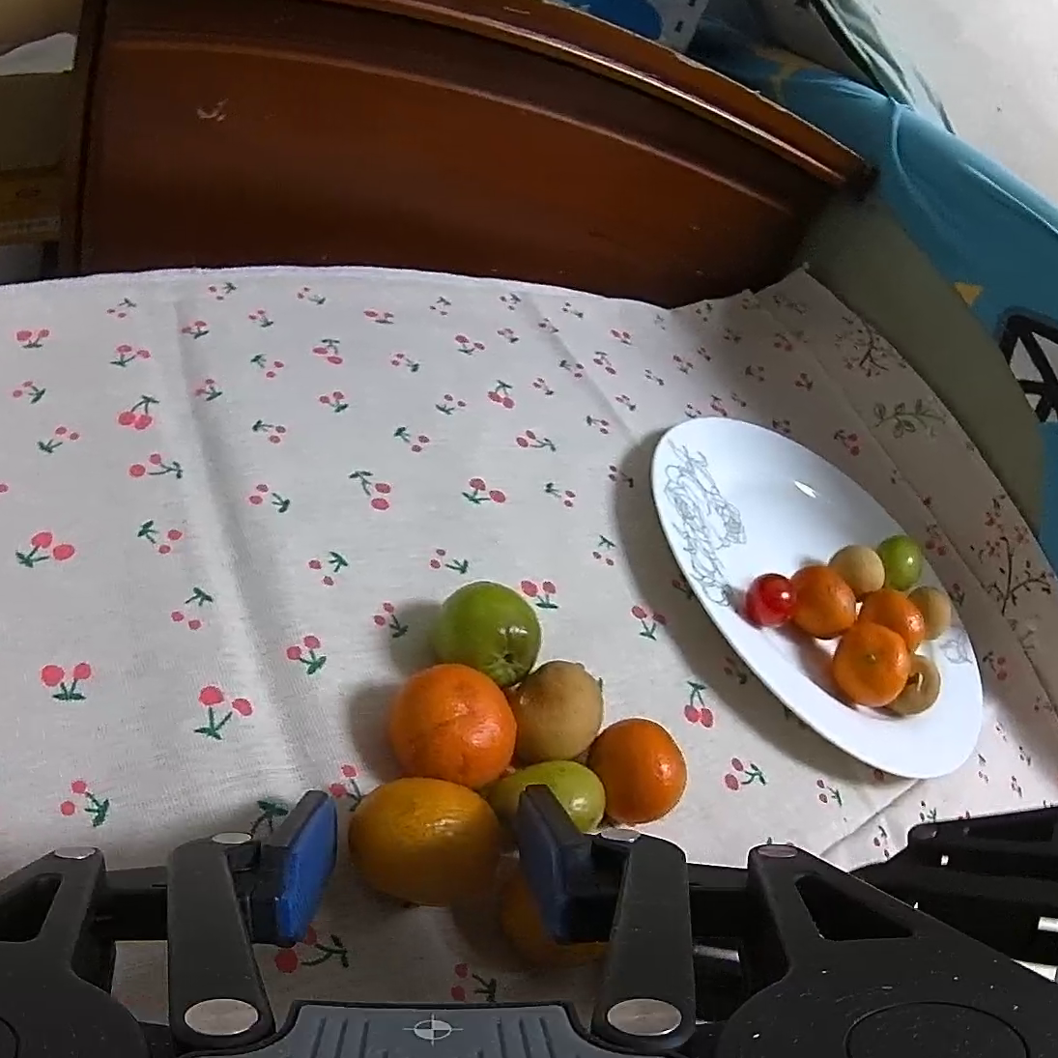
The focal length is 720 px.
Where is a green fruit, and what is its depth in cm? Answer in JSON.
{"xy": [489, 630], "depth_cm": 19.6}
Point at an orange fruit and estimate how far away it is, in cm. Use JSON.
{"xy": [451, 717], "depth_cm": 17.7}
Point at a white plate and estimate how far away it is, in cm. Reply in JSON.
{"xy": [747, 503], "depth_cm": 31.9}
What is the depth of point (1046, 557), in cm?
27.6
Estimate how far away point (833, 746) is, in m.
0.248
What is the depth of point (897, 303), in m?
0.351
